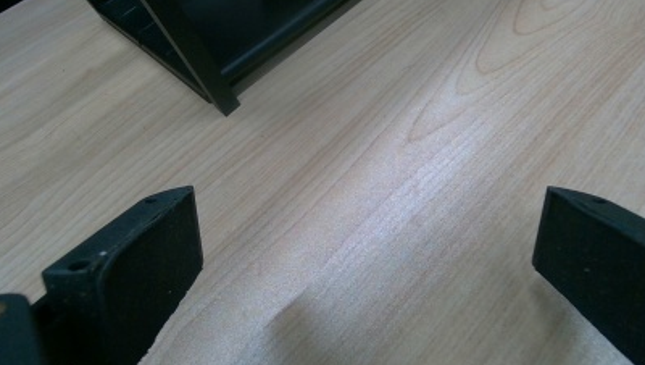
> Estimate how far pixel (x=62, y=178) lies from pixel (x=358, y=309) in the physical scene. Reply in plain English.
Close to 170 mm.
> I want to know how far pixel (x=358, y=309) is from the camera. Reply in plain English.
Roughly 108 mm from the viewpoint.
> Quick one: depth of pixel (x=15, y=109)? Reply in plain English.
Depth: 242 mm.
